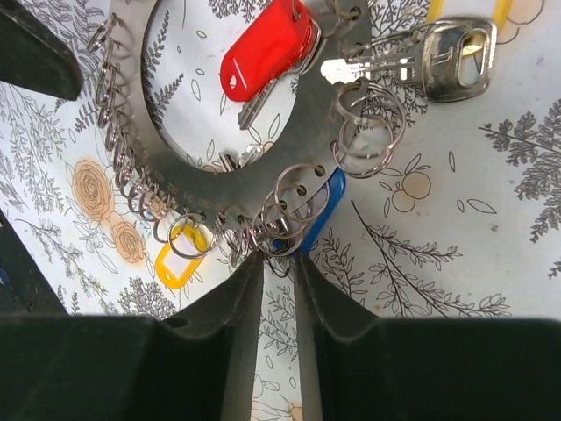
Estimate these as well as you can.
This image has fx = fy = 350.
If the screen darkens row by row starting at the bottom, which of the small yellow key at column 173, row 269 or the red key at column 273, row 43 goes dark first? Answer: The small yellow key.
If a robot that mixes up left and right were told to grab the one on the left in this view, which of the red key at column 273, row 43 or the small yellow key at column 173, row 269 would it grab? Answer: The red key.
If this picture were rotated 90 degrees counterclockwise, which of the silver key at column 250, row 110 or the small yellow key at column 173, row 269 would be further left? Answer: The silver key.
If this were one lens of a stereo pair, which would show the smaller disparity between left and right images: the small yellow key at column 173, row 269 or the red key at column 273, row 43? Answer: The small yellow key.
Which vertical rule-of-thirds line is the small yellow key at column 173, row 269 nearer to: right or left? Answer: Left.
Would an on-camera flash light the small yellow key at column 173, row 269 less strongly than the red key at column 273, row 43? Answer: Yes.
